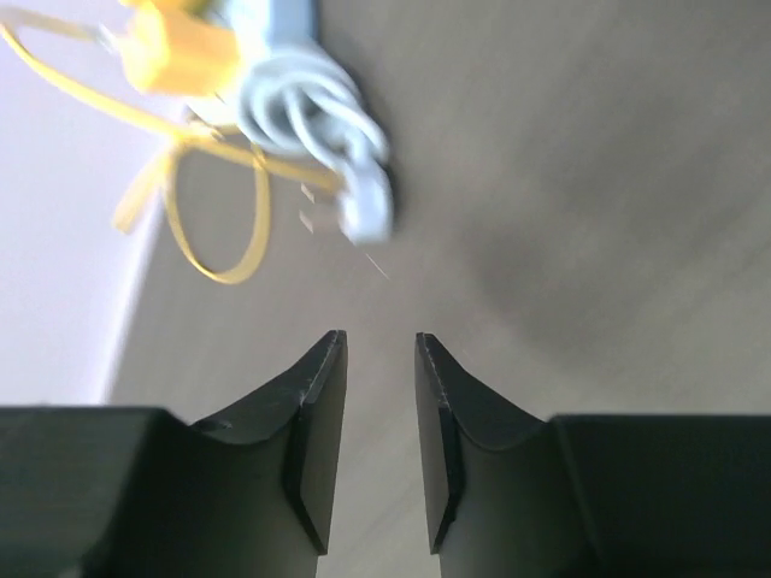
Approach-axis distance from fingertips to the yellow plug seen at (175, 53), please. Measure in centimeters. Return JSON.
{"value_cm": 14.5}
State the lateral offset of the yellow plug seen at (175, 53) with respect to the gripper tips. Measure in centimeters. Return JSON. Positive means right.
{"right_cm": -9.9}
